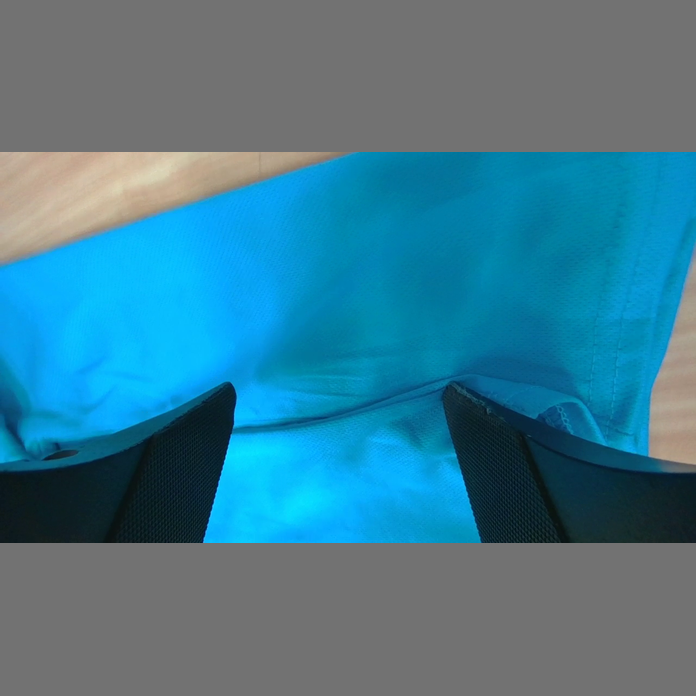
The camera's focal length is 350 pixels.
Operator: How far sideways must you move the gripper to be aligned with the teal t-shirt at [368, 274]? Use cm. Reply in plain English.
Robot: Something like 1.1 centimeters to the right.
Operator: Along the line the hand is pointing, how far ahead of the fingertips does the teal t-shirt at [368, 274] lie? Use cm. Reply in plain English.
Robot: 3.0 centimeters ahead.
